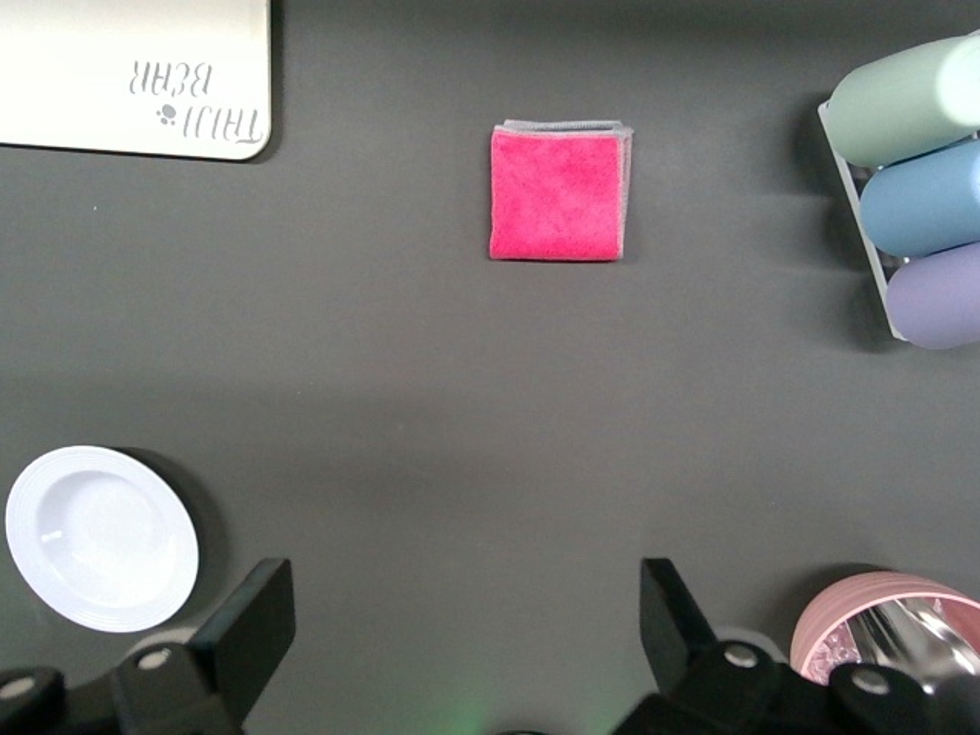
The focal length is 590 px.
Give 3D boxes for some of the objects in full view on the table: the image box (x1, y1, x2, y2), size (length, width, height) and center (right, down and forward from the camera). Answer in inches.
- pink cloth: [490, 121, 632, 262]; [4.8, 4.6, 0.7]; [2.5, -6.2, 21.1] in

